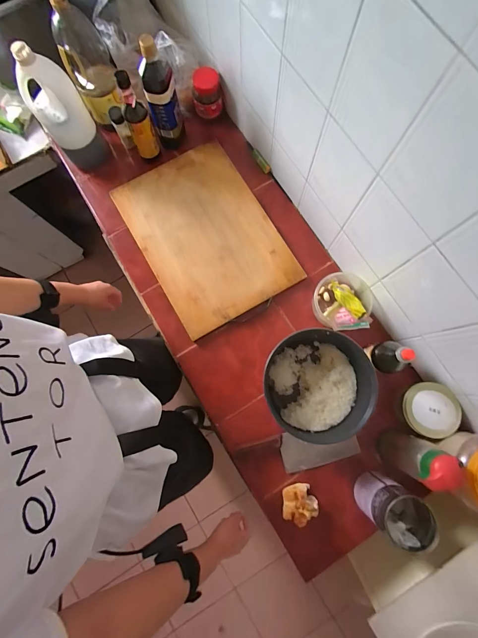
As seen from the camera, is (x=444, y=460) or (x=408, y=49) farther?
(x=444, y=460)

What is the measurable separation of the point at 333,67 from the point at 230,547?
3.014 ft

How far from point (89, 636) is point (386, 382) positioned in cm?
71.9

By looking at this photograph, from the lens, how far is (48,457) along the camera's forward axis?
265 mm

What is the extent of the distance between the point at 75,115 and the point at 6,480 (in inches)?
31.94

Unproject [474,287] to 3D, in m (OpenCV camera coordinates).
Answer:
(0.367, -0.049, 0.466)

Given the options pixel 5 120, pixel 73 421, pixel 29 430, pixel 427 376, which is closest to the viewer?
pixel 29 430

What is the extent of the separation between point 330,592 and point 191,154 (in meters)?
1.600

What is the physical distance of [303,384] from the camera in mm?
735

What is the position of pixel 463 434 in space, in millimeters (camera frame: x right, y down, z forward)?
(463, 239, 616)

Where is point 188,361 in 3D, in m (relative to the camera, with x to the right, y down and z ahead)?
(-0.130, 0.108, 0.761)

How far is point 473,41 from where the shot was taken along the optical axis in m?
0.302

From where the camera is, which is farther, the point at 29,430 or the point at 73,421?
the point at 73,421

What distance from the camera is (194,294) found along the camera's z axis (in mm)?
784

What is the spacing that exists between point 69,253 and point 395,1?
1418mm

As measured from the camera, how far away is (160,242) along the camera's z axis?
81.2 cm

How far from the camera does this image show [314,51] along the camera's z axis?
1.871 feet

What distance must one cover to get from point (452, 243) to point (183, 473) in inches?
26.08

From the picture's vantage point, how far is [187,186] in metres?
0.831

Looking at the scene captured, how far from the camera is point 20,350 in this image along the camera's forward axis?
0.934ft

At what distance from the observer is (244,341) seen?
30.20 inches

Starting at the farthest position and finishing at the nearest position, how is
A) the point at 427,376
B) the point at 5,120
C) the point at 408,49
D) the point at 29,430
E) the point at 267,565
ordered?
the point at 267,565 → the point at 5,120 → the point at 427,376 → the point at 408,49 → the point at 29,430

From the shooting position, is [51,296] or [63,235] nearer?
[51,296]
